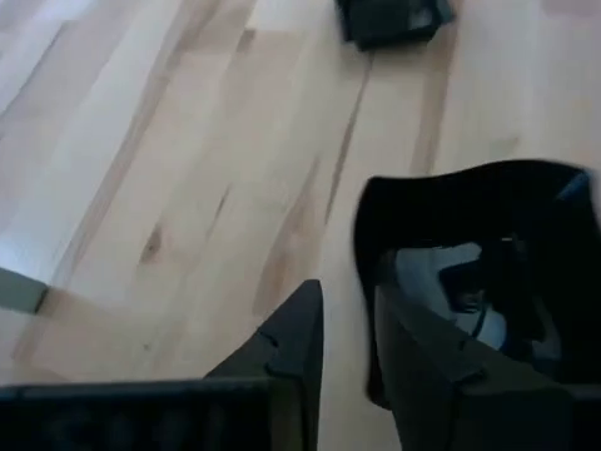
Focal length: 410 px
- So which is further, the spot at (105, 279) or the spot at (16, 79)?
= spot at (16, 79)
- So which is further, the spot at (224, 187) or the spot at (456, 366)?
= spot at (224, 187)
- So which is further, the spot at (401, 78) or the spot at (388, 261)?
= spot at (401, 78)
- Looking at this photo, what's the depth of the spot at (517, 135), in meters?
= 0.192
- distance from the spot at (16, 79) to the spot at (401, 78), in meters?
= 0.258
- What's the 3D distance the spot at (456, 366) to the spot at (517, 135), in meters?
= 0.166
